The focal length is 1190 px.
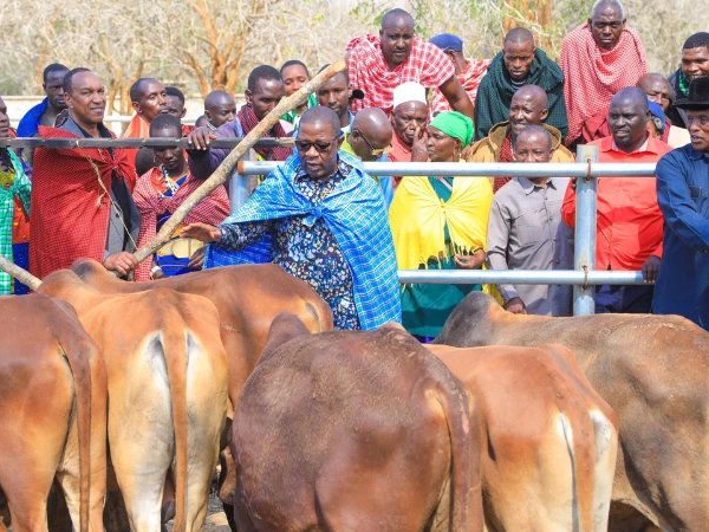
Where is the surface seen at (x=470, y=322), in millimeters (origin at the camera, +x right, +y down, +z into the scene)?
(548, 265, 5645)

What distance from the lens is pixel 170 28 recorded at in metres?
22.5

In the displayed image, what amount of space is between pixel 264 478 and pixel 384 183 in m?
3.10

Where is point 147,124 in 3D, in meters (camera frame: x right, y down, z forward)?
(-1.73, -1.18, 9.94)

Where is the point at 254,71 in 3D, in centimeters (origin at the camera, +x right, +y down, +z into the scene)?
(-76, -149, 913)

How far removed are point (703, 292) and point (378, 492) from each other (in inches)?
111

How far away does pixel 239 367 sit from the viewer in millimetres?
5740

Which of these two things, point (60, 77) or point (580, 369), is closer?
point (580, 369)

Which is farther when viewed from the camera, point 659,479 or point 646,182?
point 646,182

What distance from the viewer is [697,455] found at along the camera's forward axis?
16.3 feet

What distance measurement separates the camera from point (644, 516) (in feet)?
16.9

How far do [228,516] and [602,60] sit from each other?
15.0ft

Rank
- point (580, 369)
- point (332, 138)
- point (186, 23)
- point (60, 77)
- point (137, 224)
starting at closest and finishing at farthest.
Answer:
point (580, 369) → point (332, 138) → point (137, 224) → point (60, 77) → point (186, 23)

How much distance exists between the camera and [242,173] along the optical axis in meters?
6.82

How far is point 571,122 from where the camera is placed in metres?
8.67

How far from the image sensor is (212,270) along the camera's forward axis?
19.6 ft

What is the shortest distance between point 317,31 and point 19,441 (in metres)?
18.7

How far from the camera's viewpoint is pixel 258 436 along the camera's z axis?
14.9ft

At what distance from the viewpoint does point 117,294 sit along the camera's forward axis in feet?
19.2

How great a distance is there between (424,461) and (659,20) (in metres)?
23.8

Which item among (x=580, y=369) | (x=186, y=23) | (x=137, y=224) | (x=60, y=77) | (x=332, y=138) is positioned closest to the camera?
(x=580, y=369)

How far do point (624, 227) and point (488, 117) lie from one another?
193 cm

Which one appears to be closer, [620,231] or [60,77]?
[620,231]
